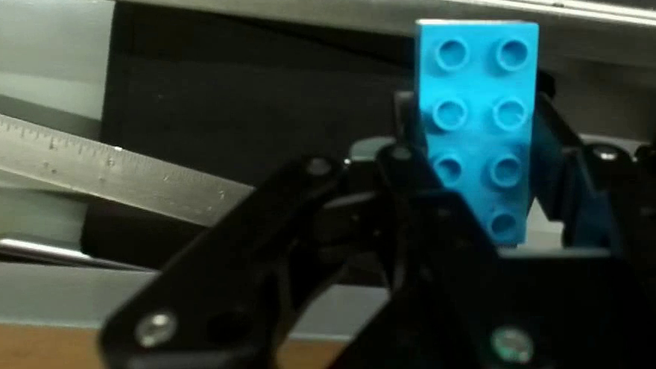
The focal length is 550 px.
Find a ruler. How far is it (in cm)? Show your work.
Position in the image: (67, 155)
Endpoints: (62, 190), (78, 136)
Size in the image = √((78 − 62)² + (190 − 136)²) = 56 px
Actual size ≈ 2.9 cm
Distance = focal length × actual size / size in the image = 550 × 2.9 / 56 = 28.5 cm
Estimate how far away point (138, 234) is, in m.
0.274
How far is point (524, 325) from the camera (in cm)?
7.0
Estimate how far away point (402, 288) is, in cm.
8.9
